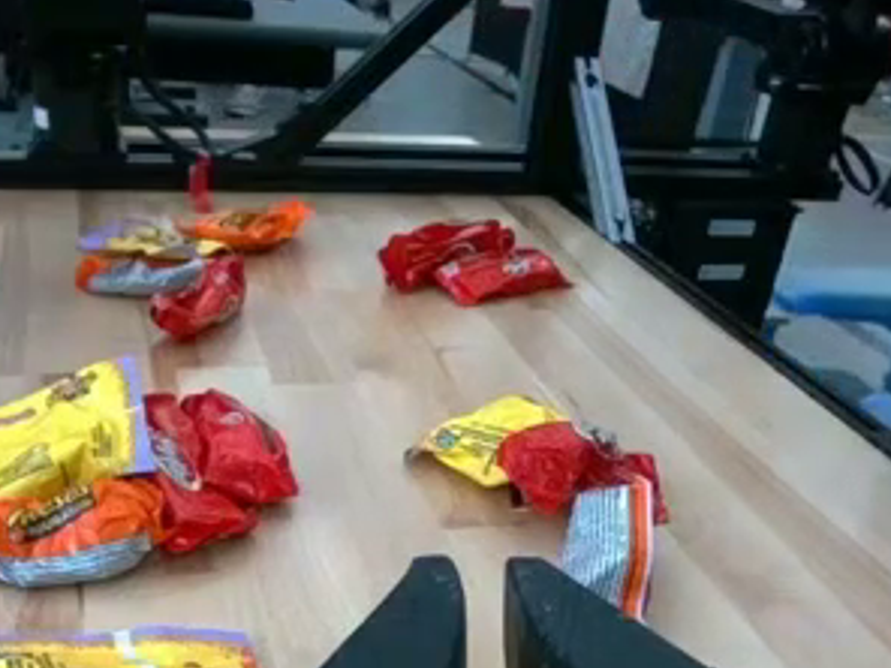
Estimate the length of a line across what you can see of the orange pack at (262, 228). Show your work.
Actual span ≈ 6.9 cm
Edge pixels: (195, 238), (306, 222)
Apparent span = √((306 - 195)² + (238 - 222)²) = 112 px
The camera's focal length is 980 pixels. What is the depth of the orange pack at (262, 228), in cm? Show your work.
Distance from the camera = focal length · actual span / apparent span = 980 · 6.9 / 112 = 60.4 cm
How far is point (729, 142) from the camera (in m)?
0.89
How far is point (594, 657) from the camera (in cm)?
7.9
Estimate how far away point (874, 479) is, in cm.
43.6
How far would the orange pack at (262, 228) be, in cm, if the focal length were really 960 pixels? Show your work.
Distance from the camera = focal length · actual span / apparent span = 960 · 6.9 / 112 = 59.1 cm
